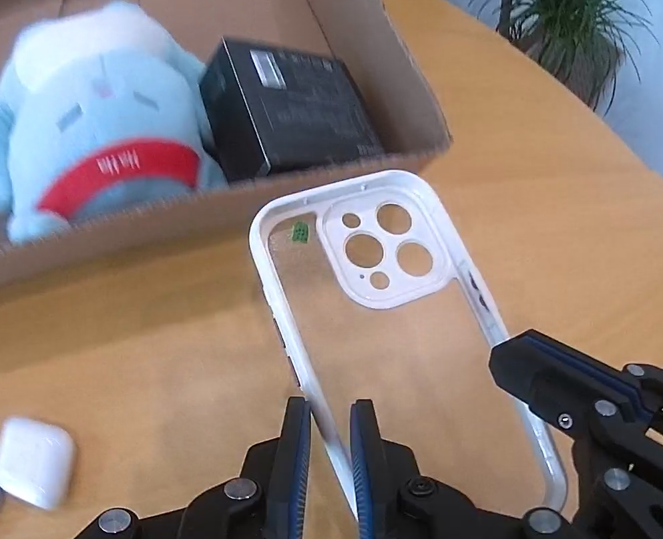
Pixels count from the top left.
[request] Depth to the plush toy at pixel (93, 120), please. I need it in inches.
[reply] Roughly 7 inches from the viewpoint.
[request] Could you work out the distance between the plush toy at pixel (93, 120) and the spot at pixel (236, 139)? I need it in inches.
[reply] Estimated: 3 inches.
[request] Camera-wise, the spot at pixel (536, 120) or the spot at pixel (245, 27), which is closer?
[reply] The spot at pixel (245, 27) is nearer the lens.
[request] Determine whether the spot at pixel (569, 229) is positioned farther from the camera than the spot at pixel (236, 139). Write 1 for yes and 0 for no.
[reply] 1
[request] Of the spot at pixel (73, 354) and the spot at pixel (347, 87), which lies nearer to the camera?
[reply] The closer one is the spot at pixel (73, 354).
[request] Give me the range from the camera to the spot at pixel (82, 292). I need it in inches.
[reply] Roughly 9 inches from the viewpoint.
